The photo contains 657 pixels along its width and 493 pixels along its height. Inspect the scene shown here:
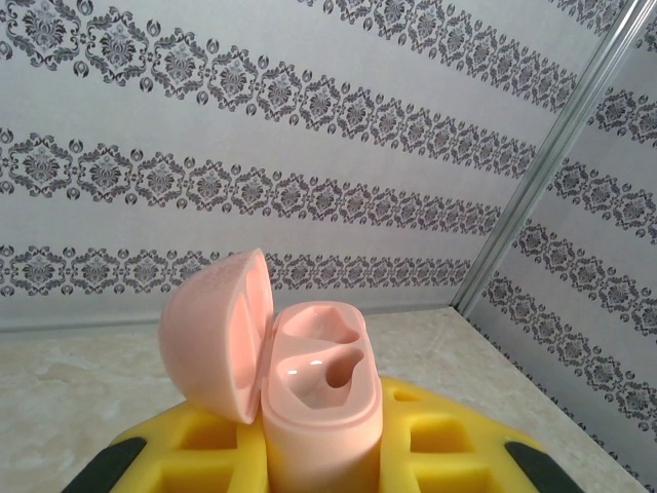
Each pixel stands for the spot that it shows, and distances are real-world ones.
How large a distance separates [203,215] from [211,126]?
0.389 ft

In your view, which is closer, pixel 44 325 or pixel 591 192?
pixel 44 325

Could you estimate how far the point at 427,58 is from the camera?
565mm

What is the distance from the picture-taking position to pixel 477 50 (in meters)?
0.598

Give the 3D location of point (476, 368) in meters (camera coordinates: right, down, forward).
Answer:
(0.280, 0.214, 0.726)

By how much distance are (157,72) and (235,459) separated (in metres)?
0.453

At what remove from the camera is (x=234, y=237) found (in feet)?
1.899

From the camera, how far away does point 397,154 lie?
63.5 centimetres

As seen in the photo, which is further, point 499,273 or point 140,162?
point 499,273

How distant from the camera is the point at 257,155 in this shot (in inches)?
20.75

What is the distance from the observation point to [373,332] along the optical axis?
28.36 inches

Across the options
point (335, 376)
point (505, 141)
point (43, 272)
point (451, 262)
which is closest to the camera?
point (335, 376)

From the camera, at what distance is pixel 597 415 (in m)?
0.713

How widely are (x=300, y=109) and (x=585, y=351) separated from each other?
2.192 feet

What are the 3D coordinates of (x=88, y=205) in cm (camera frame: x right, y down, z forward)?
(-26.9, -5.1, 46.3)

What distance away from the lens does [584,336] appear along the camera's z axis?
738 millimetres

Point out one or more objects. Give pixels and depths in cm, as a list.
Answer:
- pink charging case [320, 412]: 6.3 cm
- case lid [218, 333]: 6.3 cm

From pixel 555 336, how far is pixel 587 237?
199 millimetres
